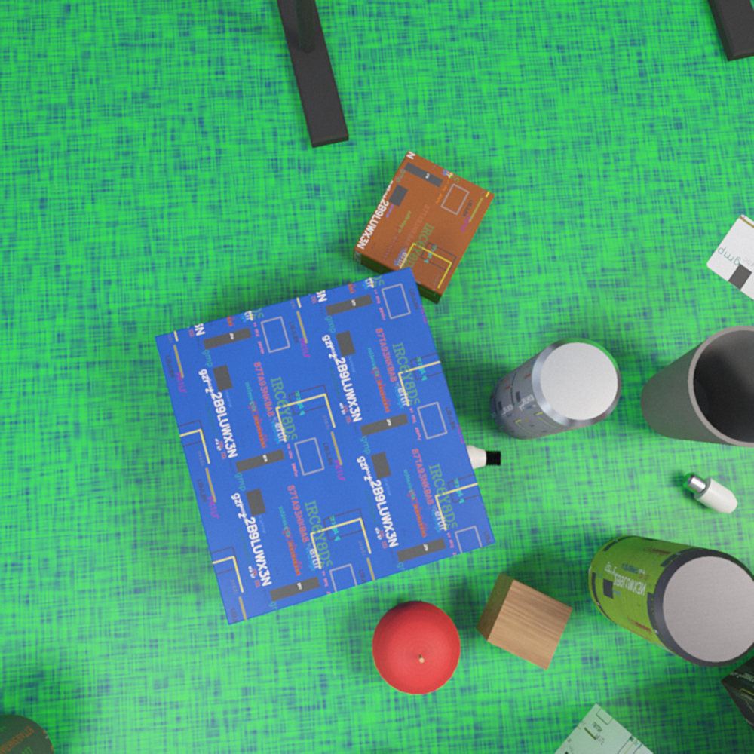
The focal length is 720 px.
From where the camera sits, does the box @ (322,444) lie nearer than the point at (594,179)? (yes/no)
yes
What's the length of the vector from the point at (721,347) to the can @ (556,390)? Roughly is fine.
16 centimetres
Depth reading at the cup @ (712,392)? Roughly is fine.
54 centimetres
Need depth of the can @ (556,390) from the camera. Roughly is fine.
41 centimetres
The point at (752,653) is how far from the camera? Roughly is fine.
53 centimetres
Need depth of the point at (562,344) from the camera. Roughly is fine.
42 centimetres
What's the as-the-crow-flies distance from the box @ (322,444) to the cup @ (712,392)? Roughly is fine.
30 centimetres
